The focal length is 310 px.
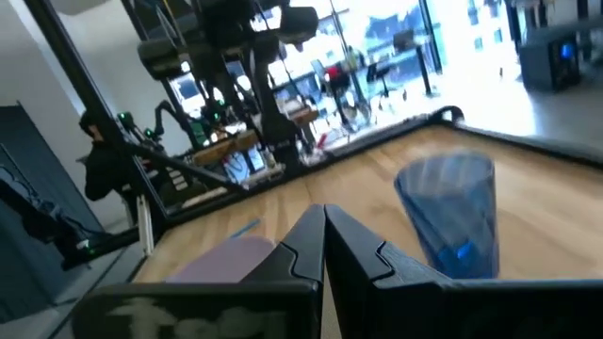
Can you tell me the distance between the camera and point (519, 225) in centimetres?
34.6

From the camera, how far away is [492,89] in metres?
3.438

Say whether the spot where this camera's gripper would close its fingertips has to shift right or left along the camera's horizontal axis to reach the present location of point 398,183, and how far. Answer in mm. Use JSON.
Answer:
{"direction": "right", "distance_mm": 87}

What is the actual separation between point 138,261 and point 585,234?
735 millimetres

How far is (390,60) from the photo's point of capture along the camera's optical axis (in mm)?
4090

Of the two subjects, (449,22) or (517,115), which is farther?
(449,22)

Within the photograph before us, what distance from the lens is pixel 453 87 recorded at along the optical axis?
4130mm

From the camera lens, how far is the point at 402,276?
6.0 centimetres

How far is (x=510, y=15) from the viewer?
3.465m

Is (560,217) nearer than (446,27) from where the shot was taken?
Yes

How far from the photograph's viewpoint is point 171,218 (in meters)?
0.772

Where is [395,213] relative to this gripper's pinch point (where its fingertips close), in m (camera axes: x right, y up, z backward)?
(0.134, -0.050, -0.355)

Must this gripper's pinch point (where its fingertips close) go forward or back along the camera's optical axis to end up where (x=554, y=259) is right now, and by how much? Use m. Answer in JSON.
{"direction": "forward", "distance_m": 0.183}

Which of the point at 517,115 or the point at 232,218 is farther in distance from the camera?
the point at 517,115

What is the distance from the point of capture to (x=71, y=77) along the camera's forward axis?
2.114ft

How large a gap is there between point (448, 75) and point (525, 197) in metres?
4.443

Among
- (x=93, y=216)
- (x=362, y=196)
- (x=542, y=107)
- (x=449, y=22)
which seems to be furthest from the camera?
(x=449, y=22)

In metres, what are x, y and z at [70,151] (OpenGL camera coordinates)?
(-2.518, 0.181, -3.346)

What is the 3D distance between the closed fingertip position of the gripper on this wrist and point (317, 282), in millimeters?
52

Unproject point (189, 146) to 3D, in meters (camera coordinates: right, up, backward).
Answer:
(-0.734, 0.142, -2.059)

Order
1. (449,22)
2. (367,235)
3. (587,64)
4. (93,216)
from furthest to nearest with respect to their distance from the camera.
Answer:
(449,22), (93,216), (587,64), (367,235)

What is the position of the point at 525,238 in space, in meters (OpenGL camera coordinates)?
(0.242, -0.076, -0.327)

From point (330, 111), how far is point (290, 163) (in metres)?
3.323

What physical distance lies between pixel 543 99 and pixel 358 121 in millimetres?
1812

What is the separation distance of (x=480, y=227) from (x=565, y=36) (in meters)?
3.437

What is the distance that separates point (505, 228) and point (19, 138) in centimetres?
397.0

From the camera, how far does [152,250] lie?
0.683 meters
